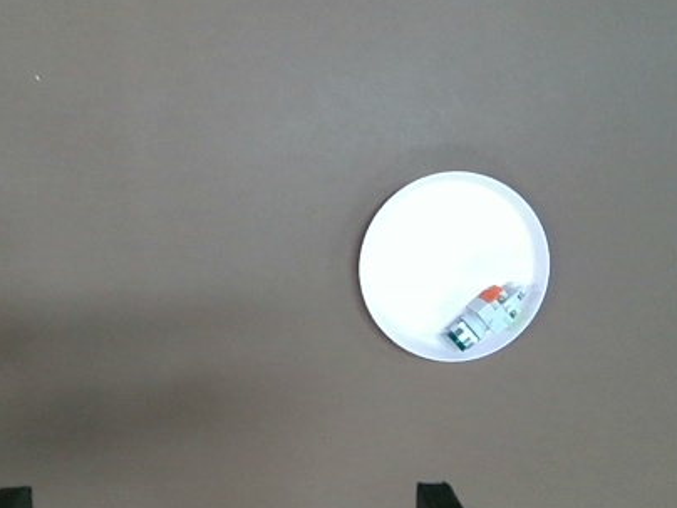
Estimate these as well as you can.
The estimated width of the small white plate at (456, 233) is 18.5 centimeters.
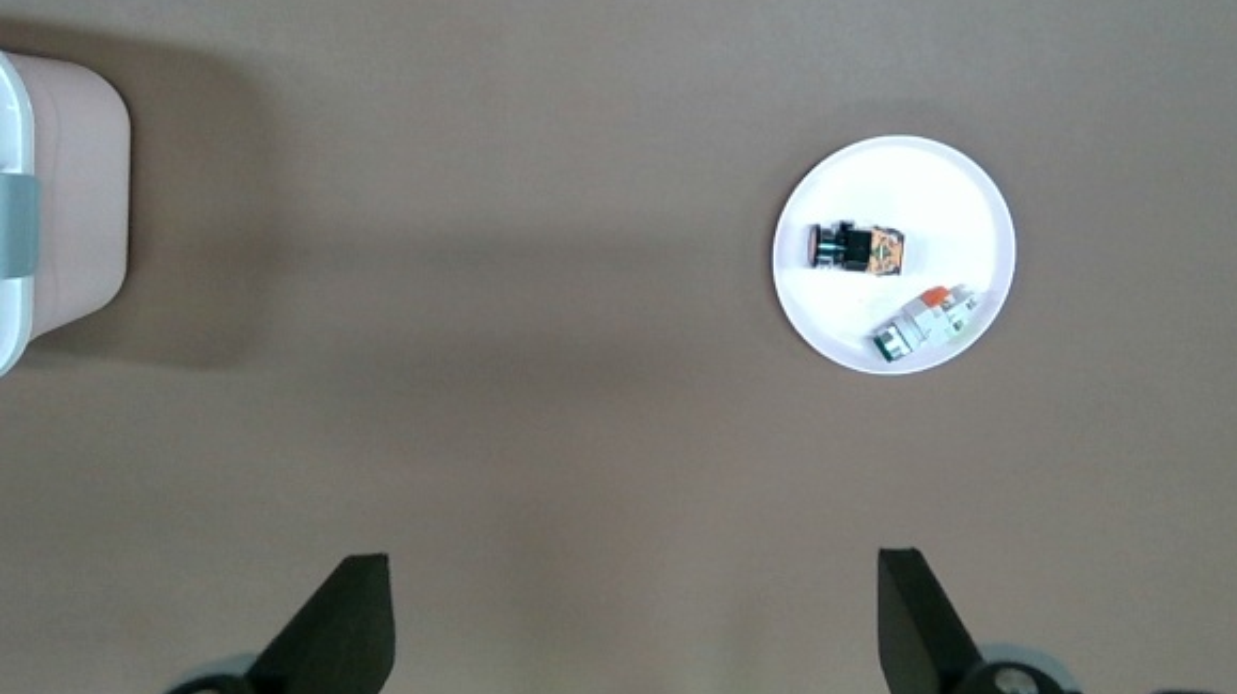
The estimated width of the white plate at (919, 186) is 18.3 centimeters.
